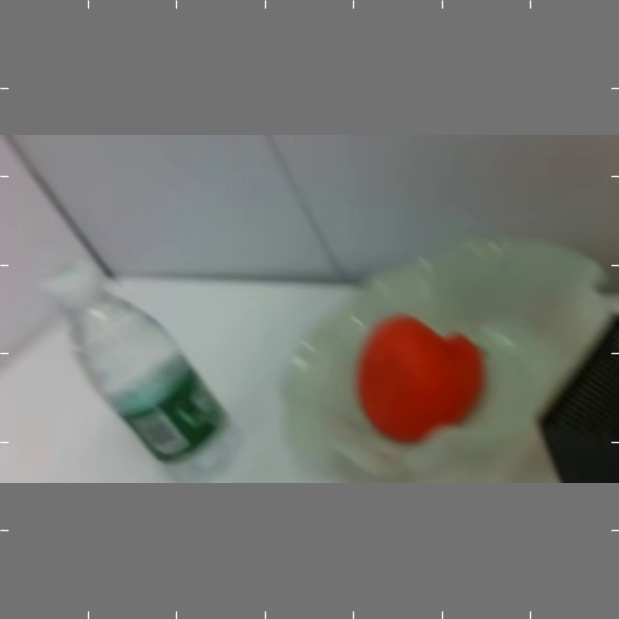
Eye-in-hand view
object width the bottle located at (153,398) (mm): 60
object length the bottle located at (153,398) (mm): 173
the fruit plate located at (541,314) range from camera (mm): 515
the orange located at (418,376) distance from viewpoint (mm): 462
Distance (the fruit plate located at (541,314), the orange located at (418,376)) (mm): 109
